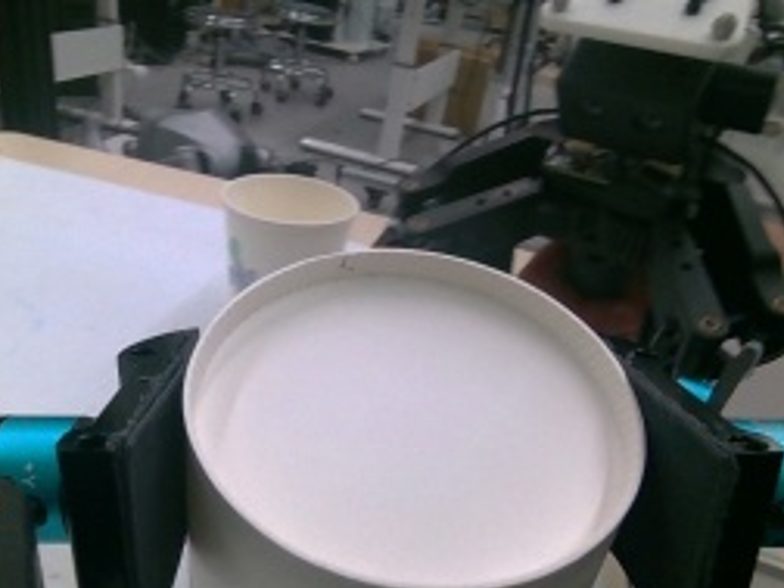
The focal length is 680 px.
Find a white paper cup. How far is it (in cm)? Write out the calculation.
Pixel: (287, 228)
Opposite edges: (228, 233), (349, 222)
Size in the image = √((349 - 228)² + (233 - 222)²) = 121 px
True size ≈ 6.2 cm
Distance = focal length · true size / size in the image = 680 · 6.2 / 121 = 34.8 cm
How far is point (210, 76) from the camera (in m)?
3.467
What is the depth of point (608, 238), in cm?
21.9
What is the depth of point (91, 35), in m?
2.284
